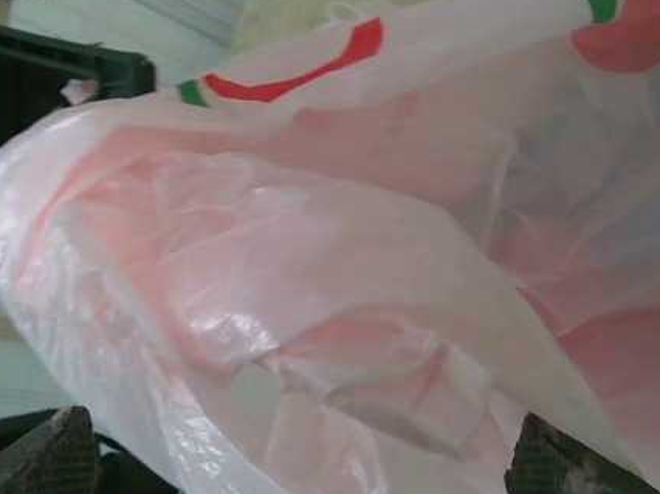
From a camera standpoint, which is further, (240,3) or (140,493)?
(240,3)

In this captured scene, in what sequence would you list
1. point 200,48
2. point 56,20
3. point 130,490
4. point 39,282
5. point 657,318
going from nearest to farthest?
point 39,282
point 657,318
point 130,490
point 56,20
point 200,48

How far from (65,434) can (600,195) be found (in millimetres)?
226

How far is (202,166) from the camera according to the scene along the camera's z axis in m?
0.124

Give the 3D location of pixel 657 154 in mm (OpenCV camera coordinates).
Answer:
(131, -37, 248)

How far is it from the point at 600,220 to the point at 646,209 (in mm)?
17

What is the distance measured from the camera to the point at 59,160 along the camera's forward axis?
0.126 m

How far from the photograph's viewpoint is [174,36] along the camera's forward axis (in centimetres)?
70.4

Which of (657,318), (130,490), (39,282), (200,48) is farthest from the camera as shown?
(200,48)

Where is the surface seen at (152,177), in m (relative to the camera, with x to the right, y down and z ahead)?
(-0.037, -0.014, 0.125)

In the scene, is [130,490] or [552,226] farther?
[130,490]

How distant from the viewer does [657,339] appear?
0.785ft

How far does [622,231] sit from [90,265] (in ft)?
0.684

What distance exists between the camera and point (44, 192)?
0.126m

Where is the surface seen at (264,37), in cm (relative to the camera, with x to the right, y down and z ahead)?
(-6.6, -20.8, 60.0)

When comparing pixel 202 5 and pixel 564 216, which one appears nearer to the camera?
pixel 564 216

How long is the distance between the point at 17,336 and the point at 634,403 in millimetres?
669

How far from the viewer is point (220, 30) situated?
0.730 meters

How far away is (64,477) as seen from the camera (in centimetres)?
8.4

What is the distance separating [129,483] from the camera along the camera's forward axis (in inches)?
17.21

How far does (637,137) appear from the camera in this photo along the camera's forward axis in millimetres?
248

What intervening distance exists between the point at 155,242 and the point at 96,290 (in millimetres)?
16

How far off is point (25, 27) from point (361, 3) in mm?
375
